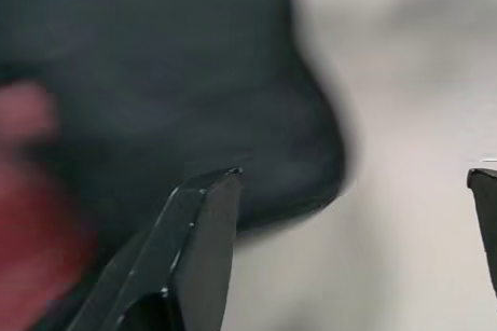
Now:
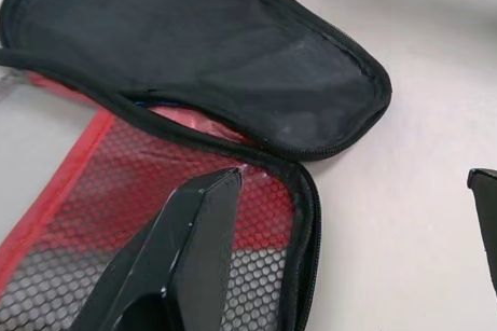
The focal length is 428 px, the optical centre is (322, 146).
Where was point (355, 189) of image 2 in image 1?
[416, 154]
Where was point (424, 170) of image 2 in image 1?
[495, 144]
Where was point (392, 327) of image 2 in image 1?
[450, 311]
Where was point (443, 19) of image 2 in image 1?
out of view
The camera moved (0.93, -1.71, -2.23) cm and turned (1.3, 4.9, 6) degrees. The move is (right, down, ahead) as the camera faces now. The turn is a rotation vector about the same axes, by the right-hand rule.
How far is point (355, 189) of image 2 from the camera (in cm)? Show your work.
Same point in image 1: (416, 154)
Lens distortion: small
Without the rotation = (416, 154) rotated by (-1.3, -4.9, -6) degrees = (379, 156)
Parallax in y = 156 - 189 = -33 px
Pixels from centre = 156 - 146 = 10 px
Depth = (focal length · move down - pixels from centre · move ahead) / parallax = (428 · (-1.71) - 10 · (-2.23)) / (-33) = (-731.88 - (-22.3)) / (-33) = -709.58 / (-33) = 21.5 cm
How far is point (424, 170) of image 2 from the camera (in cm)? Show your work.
Same point in image 1: (495, 144)
Lens distortion: small
Without the rotation = (495, 144) rotated by (-1.3, -4.9, -6) degrees = (453, 138)
Parallax in y = 138 - 170 = -32 px
Pixels from centre = 138 - 146 = -8 px
Depth = (focal length · move down - pixels from centre · move ahead) / parallax = (428 · (-1.71) - (-8) · (-2.23)) / (-32) = (-731.88 - 17.84) / (-32) = -749.72 / (-32) = 23.4 cm
